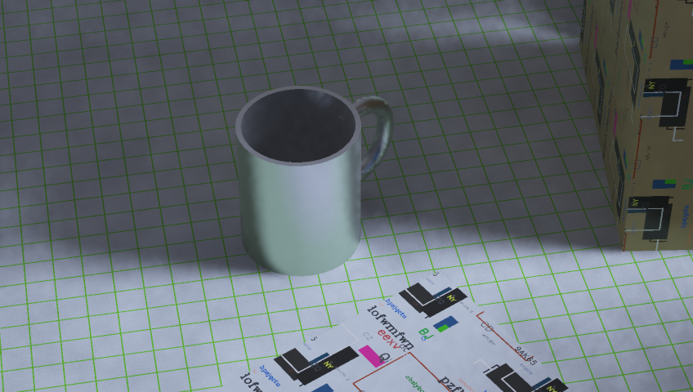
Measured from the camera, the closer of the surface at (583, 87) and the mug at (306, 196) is the mug at (306, 196).
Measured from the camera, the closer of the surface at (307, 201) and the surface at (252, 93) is the surface at (307, 201).
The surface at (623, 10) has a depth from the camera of 1.00 meters.
